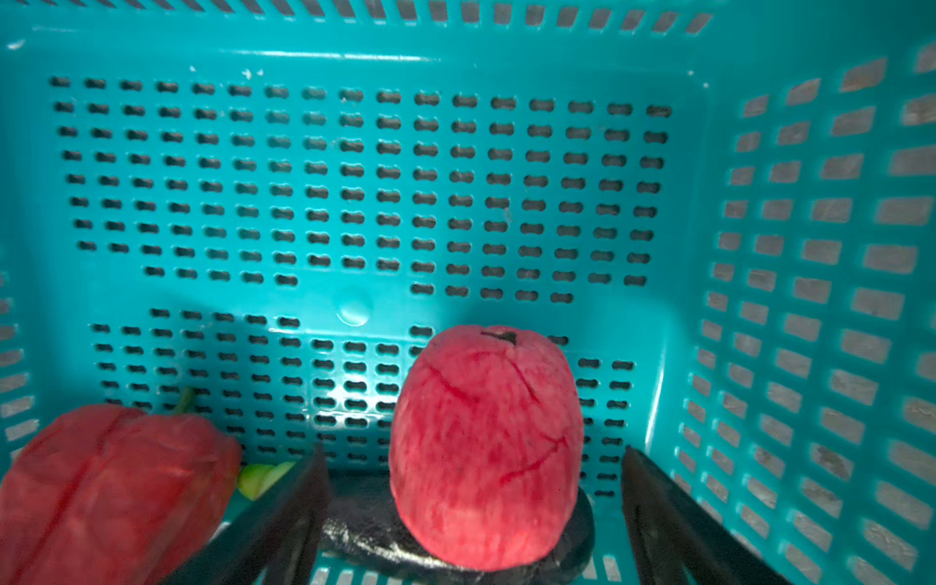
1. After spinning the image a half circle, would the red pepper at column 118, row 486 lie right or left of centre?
right
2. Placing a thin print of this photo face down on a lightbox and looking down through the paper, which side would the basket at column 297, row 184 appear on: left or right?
right
